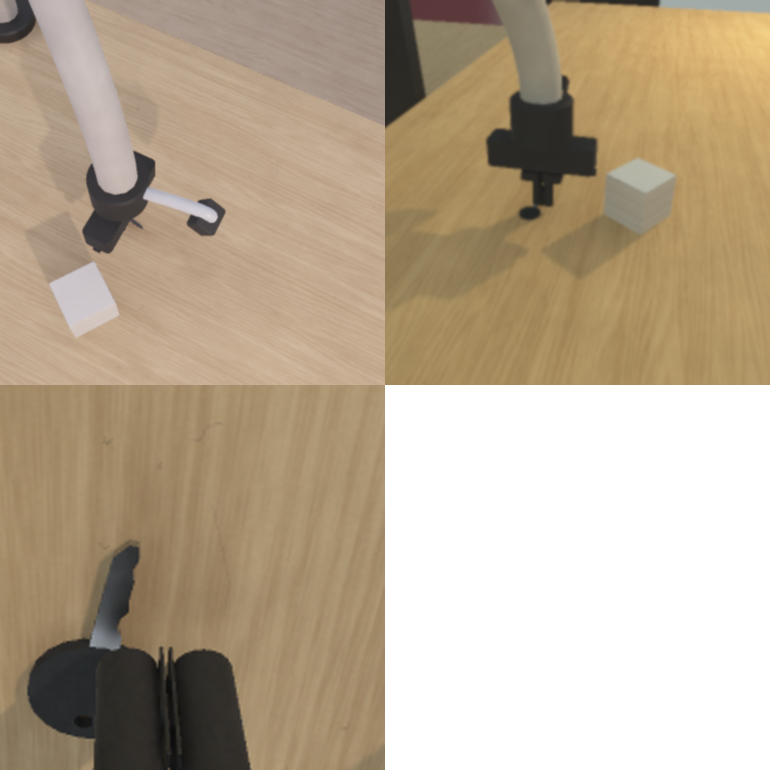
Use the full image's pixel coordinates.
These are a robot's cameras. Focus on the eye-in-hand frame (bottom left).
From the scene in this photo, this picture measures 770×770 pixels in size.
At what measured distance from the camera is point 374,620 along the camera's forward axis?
5.66 inches

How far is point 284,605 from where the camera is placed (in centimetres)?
14.0

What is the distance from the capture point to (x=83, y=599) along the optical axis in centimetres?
13.6

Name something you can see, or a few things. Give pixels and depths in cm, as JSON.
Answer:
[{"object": "key", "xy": [77, 659], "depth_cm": 14.1}]

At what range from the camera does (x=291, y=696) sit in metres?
0.155
